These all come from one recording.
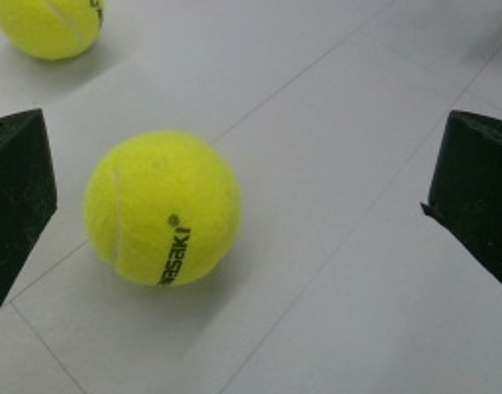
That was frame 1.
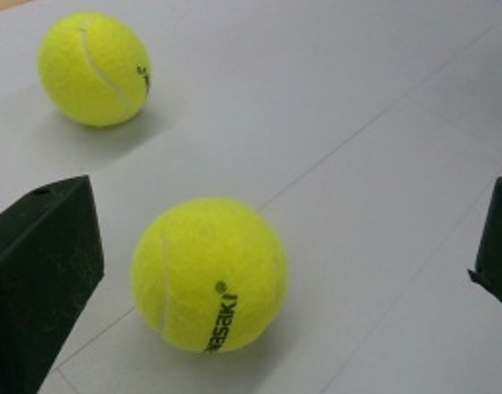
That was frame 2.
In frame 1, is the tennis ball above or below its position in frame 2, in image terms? above
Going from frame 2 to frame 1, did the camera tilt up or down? down
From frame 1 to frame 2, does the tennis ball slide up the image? no
